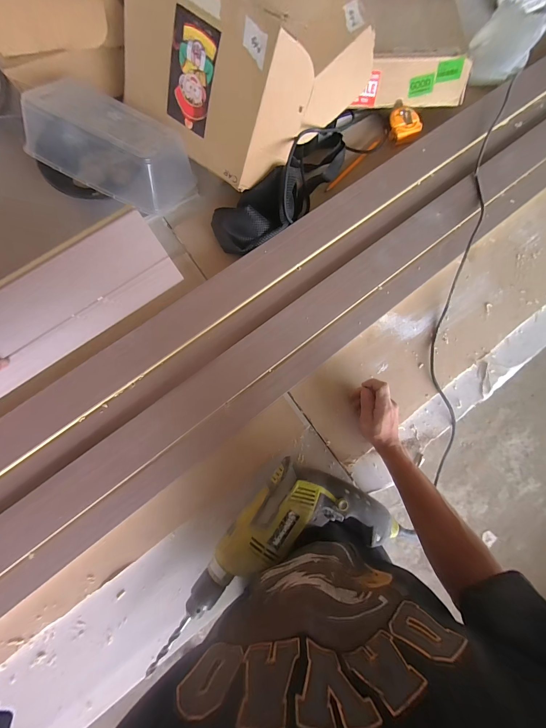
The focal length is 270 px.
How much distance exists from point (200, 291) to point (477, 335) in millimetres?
546

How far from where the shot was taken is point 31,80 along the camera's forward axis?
0.488 m

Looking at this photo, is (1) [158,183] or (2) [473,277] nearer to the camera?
(1) [158,183]

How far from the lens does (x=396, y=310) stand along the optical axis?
538 millimetres

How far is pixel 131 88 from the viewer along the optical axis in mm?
473

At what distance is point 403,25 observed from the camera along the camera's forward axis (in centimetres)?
55.5

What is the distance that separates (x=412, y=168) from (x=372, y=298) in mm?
301

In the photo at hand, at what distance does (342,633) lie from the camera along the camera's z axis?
0.247 m

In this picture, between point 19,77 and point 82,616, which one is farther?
point 19,77

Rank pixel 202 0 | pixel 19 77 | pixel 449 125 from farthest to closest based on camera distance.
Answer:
pixel 449 125 → pixel 19 77 → pixel 202 0

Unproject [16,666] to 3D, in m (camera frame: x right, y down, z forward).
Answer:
(-0.384, 0.453, 0.410)

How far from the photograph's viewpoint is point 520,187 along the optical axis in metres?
0.579

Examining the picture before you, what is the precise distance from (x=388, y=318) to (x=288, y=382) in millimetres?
239

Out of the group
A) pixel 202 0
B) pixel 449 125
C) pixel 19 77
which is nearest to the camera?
pixel 202 0

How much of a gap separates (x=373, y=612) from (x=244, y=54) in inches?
27.41

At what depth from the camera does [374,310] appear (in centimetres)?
51.6

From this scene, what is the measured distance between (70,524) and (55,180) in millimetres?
574

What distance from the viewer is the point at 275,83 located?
1.287 ft

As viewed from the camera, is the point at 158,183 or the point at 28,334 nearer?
the point at 28,334

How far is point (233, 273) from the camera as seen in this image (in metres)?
0.504

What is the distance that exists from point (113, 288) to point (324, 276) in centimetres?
35.0

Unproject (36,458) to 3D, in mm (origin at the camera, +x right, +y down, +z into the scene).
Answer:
(-374, 150, 434)

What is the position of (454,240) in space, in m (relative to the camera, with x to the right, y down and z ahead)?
(0.355, -0.241, 0.536)
